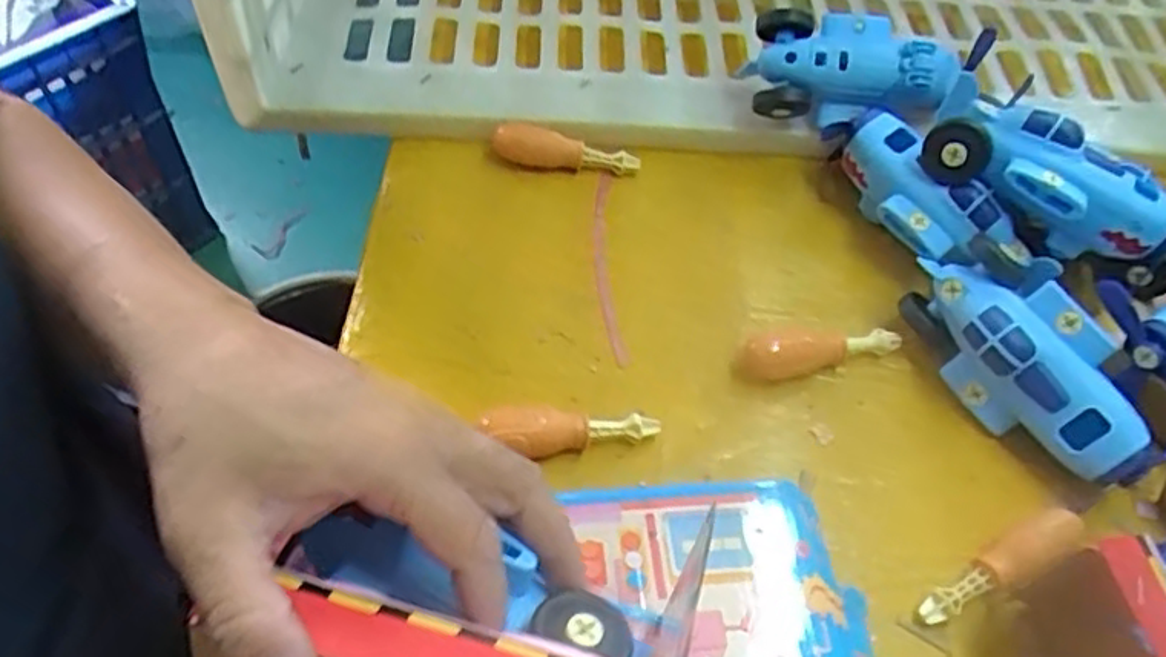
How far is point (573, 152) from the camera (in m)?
0.553
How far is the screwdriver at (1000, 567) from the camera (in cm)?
41.4
